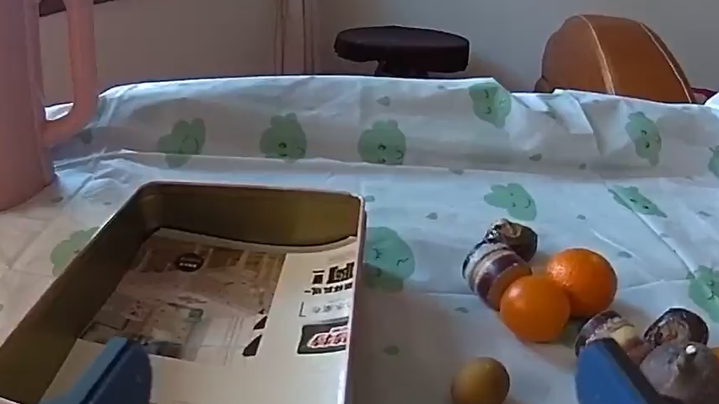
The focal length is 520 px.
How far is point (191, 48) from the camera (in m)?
1.809
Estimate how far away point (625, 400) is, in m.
0.081
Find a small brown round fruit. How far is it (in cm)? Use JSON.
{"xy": [481, 382], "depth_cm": 21.6}
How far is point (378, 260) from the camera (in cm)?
33.6
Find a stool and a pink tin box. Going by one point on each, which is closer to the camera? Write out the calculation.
Stool: at (401, 51), depth ≈ 207.2 cm
Pink tin box: at (233, 282), depth ≈ 30.6 cm
Depths: 30.6 < 207.2
Closer to the camera: pink tin box
